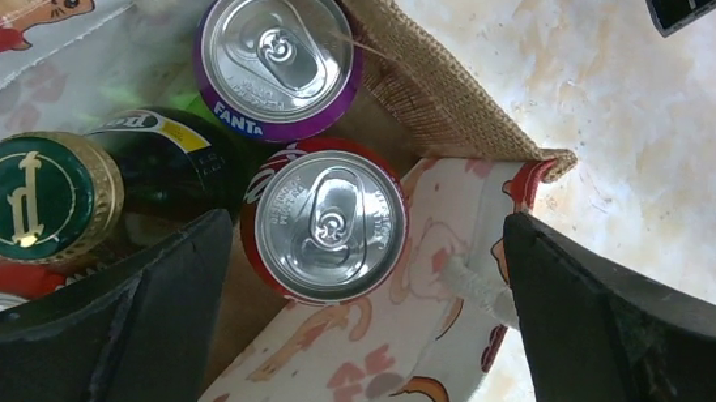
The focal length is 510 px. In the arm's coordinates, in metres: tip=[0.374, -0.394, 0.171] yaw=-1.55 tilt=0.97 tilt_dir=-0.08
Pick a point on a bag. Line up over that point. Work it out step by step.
Bag: pixel (373, 383)
Going straight down, the gripper lands at: (354, 222)
Error right in the picture: about 0.007 m
Error up in the picture: about -0.059 m
Picture right, in the arm's axes = (cos(yaw), sin(yaw)) = (cos(-1.55), sin(-1.55)) = (0.021, -1.000)
Picture up, in the arm's axes = (-sin(yaw), cos(yaw)) = (1.000, 0.021)
Move = error right * picture right + error up * picture up = 0.007 * (0.021, -1.000) + (-0.059) * (1.000, 0.021) = (-0.059, -0.008) m
Goal = tip + move = (0.374, -0.394) + (-0.059, -0.008) = (0.315, -0.402) m
Length of the move = sqrt((-0.059)^2 + (-0.008)^2) = 0.060 m
Lined up to begin with (within 0.02 m)? 0.060 >= 0.02, so no
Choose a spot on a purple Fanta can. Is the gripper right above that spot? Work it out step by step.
Purple Fanta can: pixel (276, 58)
Going straight down, the gripper lands at: (354, 222)
Error right in the picture: about -0.029 m
Error up in the picture: about 0.059 m
Picture right, in the arm's axes = (cos(yaw), sin(yaw)) = (cos(-1.55), sin(-1.55)) = (0.021, -1.000)
Picture up, in the arm's axes = (-sin(yaw), cos(yaw)) = (1.000, 0.021)
Move = error right * picture right + error up * picture up = -0.029 * (0.021, -1.000) + 0.059 * (1.000, 0.021) = (0.058, 0.030) m
Goal = tip + move = (0.374, -0.394) + (0.058, 0.030) = (0.432, -0.364) m
Length of the move = sqrt(0.058^2 + 0.030^2) = 0.065 m
Lined up (within 0.02 m)? 0.065 >= 0.02, so no
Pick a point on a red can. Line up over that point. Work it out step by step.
Red can: pixel (328, 225)
Going straight down, the gripper lands at: (354, 222)
Error right in the picture: about -0.010 m
Error up in the picture: about -0.001 m
Picture right, in the arm's axes = (cos(yaw), sin(yaw)) = (cos(-1.55), sin(-1.55)) = (0.021, -1.000)
Picture up, in the arm's axes = (-sin(yaw), cos(yaw)) = (1.000, 0.021)
Move = error right * picture right + error up * picture up = -0.010 * (0.021, -1.000) + (-0.001) * (1.000, 0.021) = (-0.001, 0.010) m
Goal = tip + move = (0.374, -0.394) + (-0.001, 0.010) = (0.373, -0.384) m
Length of the move = sqrt((-0.001)^2 + 0.010^2) = 0.010 m
Lined up to begin with (within 0.02 m)? 0.010 < 0.02, so yes
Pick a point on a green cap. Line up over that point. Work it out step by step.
Green cap: pixel (25, 196)
Going straight down, the gripper lands at: (354, 222)
Error right in the picture: about -0.074 m
Error up in the picture: about 0.008 m
Picture right, in the arm's axes = (cos(yaw), sin(yaw)) = (cos(-1.55), sin(-1.55)) = (0.021, -1.000)
Picture up, in the arm's axes = (-sin(yaw), cos(yaw)) = (1.000, 0.021)
Move = error right * picture right + error up * picture up = -0.074 * (0.021, -1.000) + 0.008 * (1.000, 0.021) = (0.006, 0.074) m
Goal = tip + move = (0.374, -0.394) + (0.006, 0.074) = (0.380, -0.320) m
Length of the move = sqrt(0.006^2 + 0.074^2) = 0.074 m
Lined up to begin with (within 0.02 m)? 0.074 >= 0.02, so no
